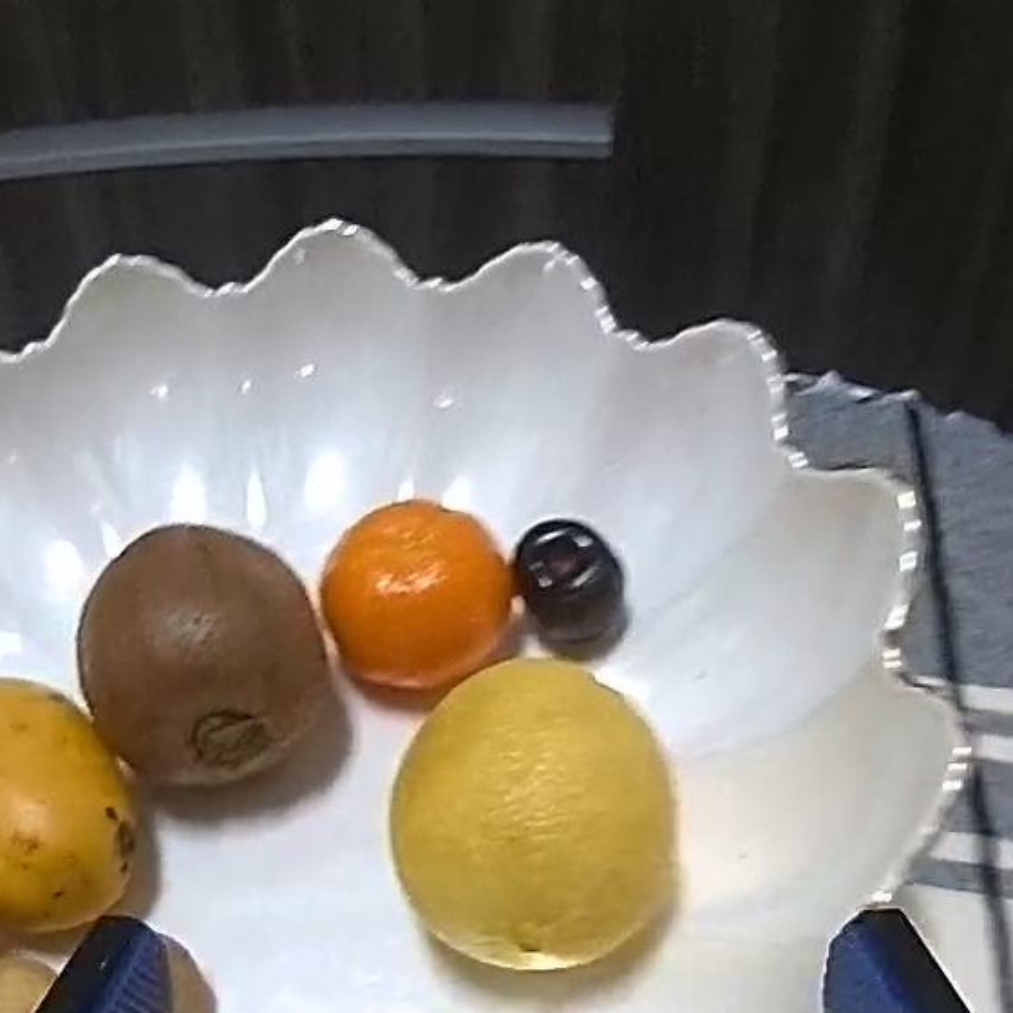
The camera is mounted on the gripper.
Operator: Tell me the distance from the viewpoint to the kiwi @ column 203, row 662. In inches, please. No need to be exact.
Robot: 9
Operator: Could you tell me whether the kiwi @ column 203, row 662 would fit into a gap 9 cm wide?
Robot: yes
